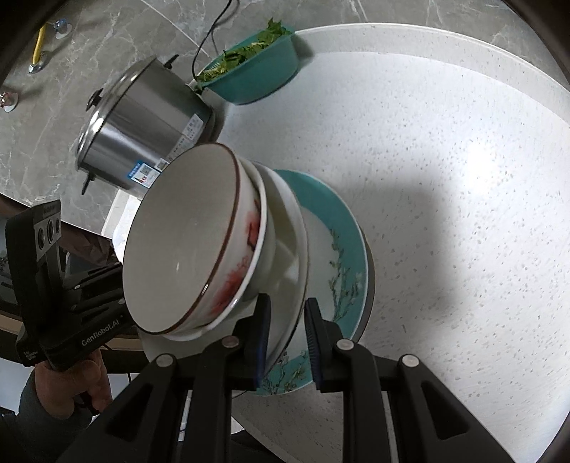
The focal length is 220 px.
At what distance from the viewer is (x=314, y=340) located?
0.286 feet

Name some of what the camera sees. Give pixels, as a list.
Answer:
- teal floral plate (341, 249)

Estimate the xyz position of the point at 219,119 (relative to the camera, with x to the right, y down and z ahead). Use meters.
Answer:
(-0.133, -0.248, 0.362)

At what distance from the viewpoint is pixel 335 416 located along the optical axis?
0.15 metres

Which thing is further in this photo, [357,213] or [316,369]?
[357,213]

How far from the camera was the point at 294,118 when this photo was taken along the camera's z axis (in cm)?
26.7

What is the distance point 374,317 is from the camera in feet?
0.52

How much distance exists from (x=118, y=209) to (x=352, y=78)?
1.894 feet

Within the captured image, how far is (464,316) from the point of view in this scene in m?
0.12

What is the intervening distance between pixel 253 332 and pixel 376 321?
0.11 m

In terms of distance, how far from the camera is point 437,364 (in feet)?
0.40

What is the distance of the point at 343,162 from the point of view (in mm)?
209

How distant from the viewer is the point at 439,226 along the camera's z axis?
0.15 meters

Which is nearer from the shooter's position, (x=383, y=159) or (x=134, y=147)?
(x=383, y=159)

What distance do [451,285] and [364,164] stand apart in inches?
5.41

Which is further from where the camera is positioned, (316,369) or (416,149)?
(416,149)

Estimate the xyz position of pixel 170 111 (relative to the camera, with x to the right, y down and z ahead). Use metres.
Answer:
(-0.195, -0.224, 0.275)

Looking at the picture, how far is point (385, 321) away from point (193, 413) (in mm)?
152
